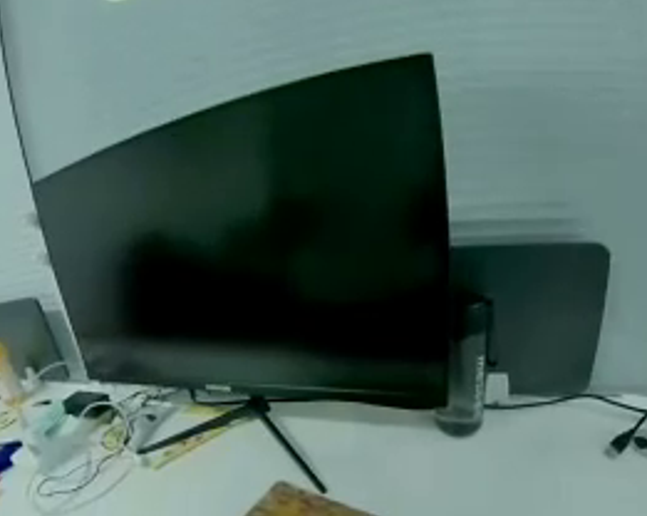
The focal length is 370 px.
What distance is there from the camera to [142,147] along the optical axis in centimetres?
45.2

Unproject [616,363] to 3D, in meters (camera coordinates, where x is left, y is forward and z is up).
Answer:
(-0.474, 0.511, -0.140)

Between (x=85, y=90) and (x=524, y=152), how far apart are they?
2.406 feet

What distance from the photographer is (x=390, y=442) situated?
0.488m

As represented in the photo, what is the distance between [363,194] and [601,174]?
0.358 m

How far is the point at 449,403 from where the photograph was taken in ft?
1.575

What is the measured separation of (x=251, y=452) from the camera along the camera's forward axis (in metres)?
0.496

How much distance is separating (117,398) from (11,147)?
61.4 centimetres

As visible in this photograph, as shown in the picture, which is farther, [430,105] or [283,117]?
[283,117]

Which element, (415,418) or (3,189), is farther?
(3,189)

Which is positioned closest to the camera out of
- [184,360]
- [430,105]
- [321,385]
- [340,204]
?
[430,105]

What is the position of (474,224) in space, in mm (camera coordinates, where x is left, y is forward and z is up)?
(-214, 535, 53)

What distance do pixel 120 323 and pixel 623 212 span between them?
75.9cm

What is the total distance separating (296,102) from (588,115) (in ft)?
1.276

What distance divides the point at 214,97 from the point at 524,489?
2.293ft

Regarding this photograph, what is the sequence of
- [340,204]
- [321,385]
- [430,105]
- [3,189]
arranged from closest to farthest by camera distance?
[430,105] < [340,204] < [321,385] < [3,189]

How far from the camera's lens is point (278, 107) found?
1.283ft

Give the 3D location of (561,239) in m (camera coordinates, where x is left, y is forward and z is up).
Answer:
(-0.337, 0.506, 0.041)

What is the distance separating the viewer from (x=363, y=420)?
546 mm

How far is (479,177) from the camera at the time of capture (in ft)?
1.706

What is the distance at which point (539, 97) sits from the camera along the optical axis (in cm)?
47.8

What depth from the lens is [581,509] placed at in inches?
12.66

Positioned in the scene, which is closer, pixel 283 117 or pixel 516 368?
pixel 283 117
